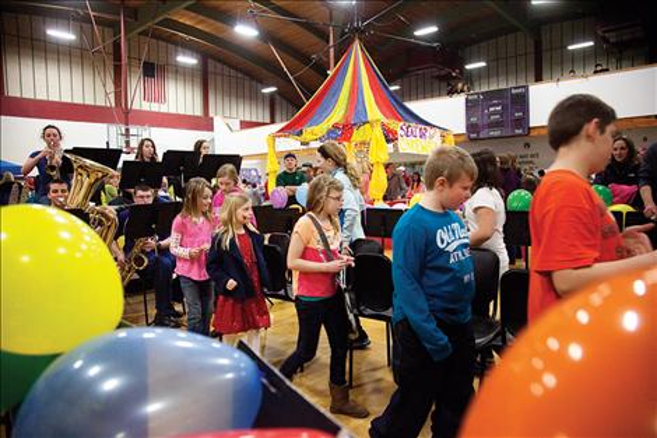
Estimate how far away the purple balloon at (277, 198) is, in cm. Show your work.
Edges: (279, 186), (279, 208)
Actual size: about 27.3 cm
Apparent size = 208 - 186 = 22 px
Focal length: about 490 px
Distance = focal length * actual size / apparent size = 490 * 27.3 / 22 = 608.0 cm
